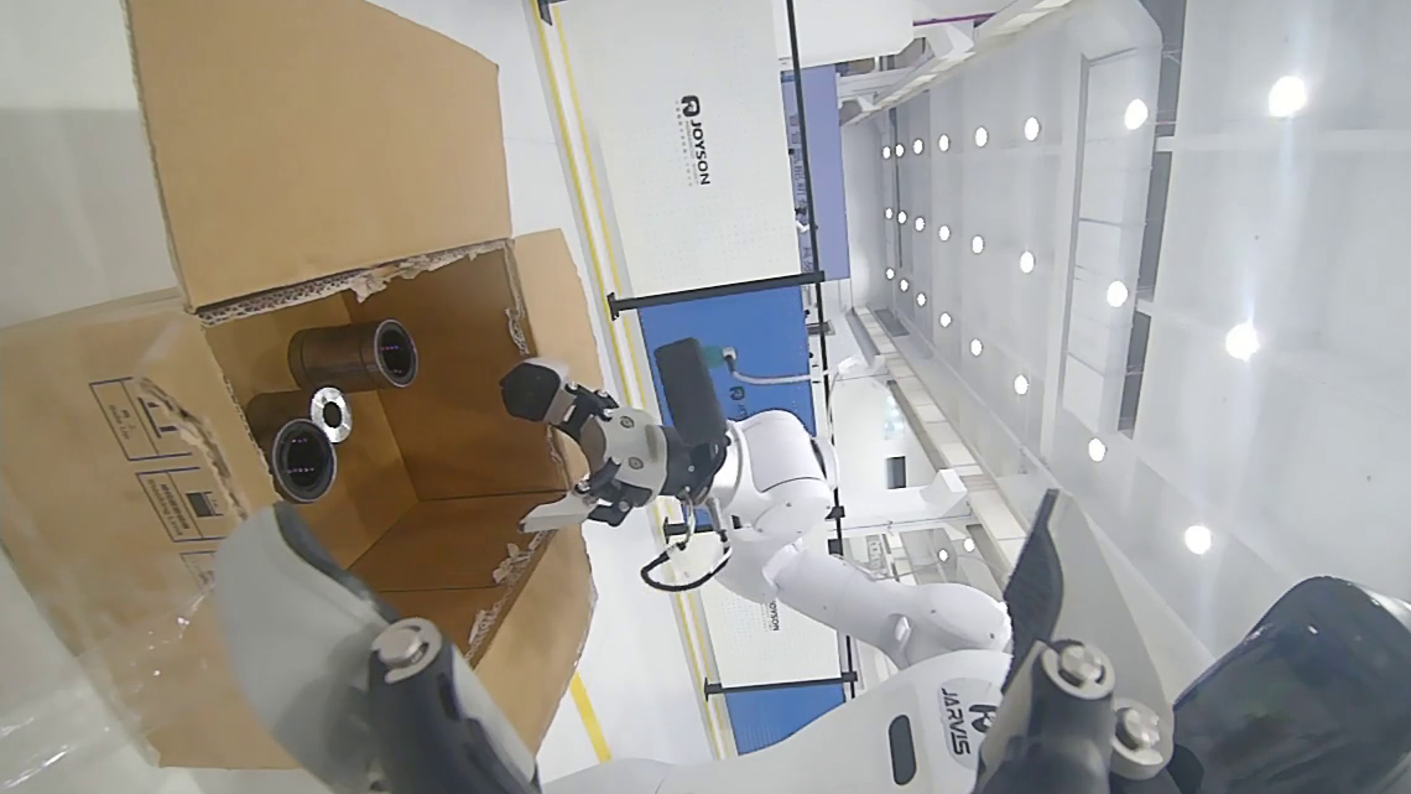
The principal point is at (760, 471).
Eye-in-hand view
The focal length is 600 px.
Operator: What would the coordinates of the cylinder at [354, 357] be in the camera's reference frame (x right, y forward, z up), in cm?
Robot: (-28.7, 41.3, 8.4)
